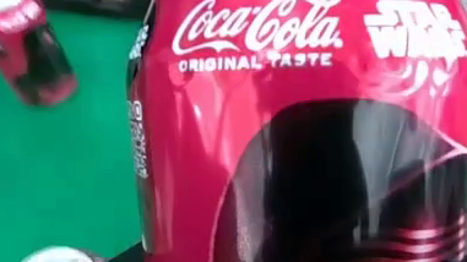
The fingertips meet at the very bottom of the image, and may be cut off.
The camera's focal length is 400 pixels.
### how far left or right do the fingers have to go to be in line with the red cola can at pixel <3, 7>
No need to be exact.
243mm left

### i need the depth for the red cola can at pixel <3, 7>
No need to be exact.
344mm

### vertical offset of the red cola can at pixel <3, 7> from the tool axis in the gripper's frame? No need to be exact.
75mm up

